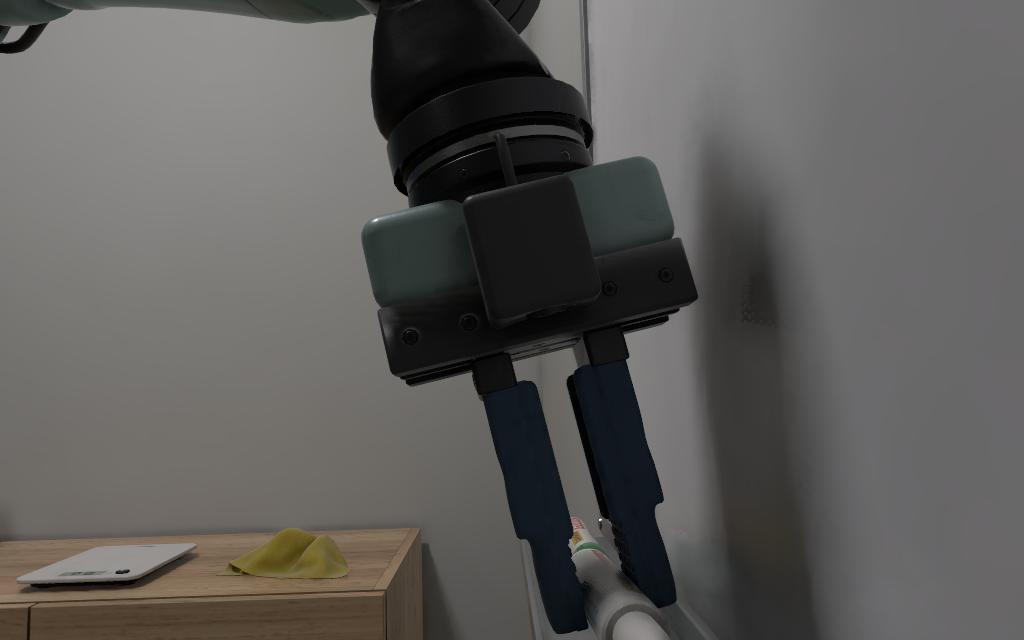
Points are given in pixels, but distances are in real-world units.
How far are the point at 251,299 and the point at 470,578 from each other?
2.260 feet

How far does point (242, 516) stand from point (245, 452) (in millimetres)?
121

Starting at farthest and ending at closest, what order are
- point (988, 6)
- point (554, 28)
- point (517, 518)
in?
point (554, 28) → point (517, 518) → point (988, 6)

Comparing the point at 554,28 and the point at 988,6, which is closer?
the point at 988,6

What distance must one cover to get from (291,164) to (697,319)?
4.392 feet

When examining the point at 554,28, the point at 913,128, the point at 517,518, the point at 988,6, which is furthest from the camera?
the point at 554,28

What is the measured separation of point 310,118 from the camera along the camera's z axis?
4.850 ft

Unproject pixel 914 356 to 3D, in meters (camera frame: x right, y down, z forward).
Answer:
(0.072, 0.007, 0.130)

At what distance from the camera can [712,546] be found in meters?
0.260

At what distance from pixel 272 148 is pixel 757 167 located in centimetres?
141.2

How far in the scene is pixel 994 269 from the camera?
10.9 centimetres

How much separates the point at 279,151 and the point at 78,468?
0.725m

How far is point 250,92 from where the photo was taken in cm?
148.1

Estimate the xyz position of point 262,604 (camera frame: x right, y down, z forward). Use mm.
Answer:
(-319, 363, 936)

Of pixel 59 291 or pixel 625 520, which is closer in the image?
pixel 625 520

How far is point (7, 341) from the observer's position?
1.425 metres

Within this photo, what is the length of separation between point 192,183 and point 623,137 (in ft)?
4.173

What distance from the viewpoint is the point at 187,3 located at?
0.305 meters

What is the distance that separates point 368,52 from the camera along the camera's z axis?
1.494 meters

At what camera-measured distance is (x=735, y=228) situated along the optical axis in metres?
0.225

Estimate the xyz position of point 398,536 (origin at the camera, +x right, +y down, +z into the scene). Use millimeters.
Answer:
(-203, 387, 1308)

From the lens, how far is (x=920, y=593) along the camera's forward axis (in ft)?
0.429
